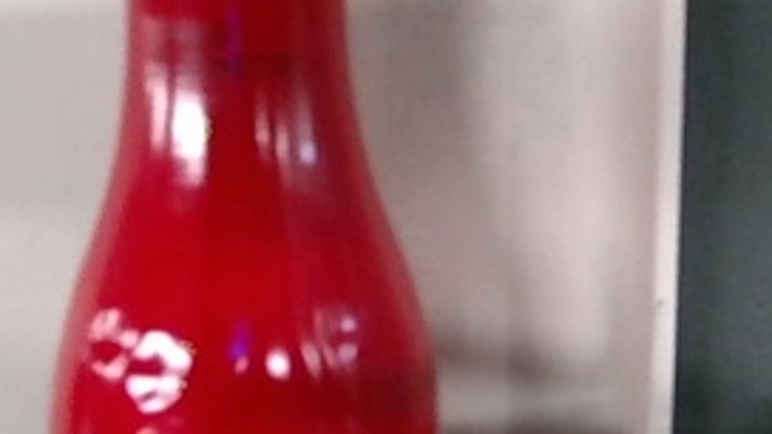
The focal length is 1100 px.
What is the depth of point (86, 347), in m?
0.134
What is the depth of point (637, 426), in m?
0.166
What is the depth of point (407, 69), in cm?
16.5
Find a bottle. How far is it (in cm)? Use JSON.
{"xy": [242, 407], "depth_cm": 12.6}
